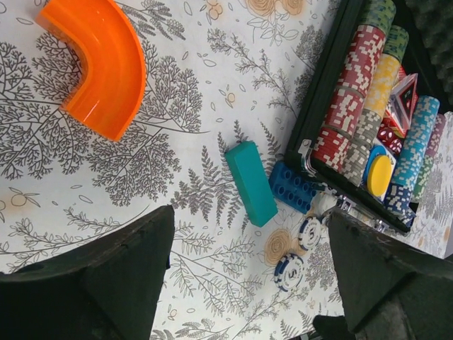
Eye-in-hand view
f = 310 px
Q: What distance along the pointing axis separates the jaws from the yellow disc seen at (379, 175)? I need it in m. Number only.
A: 0.146
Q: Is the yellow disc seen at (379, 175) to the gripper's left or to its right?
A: right
